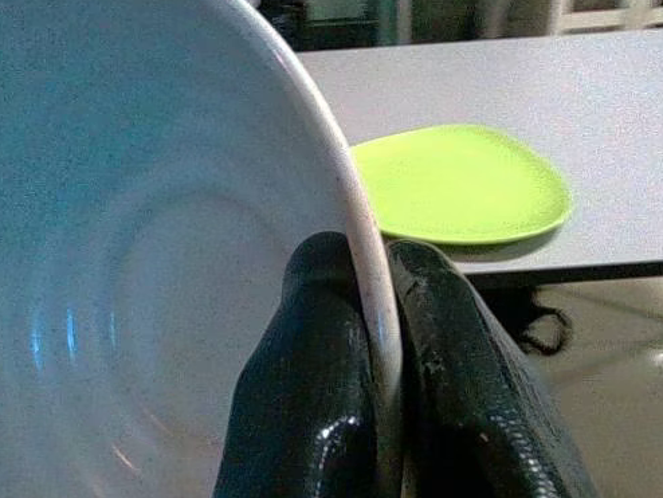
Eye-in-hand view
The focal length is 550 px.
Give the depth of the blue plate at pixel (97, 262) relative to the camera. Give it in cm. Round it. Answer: 15 cm.
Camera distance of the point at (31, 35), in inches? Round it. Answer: 4 in.
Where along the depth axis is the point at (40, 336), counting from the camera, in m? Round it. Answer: 0.15 m.
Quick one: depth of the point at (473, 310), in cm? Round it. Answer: 7 cm.
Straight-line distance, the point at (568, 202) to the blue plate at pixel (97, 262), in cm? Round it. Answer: 36 cm.
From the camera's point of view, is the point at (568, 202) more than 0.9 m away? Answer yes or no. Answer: No.
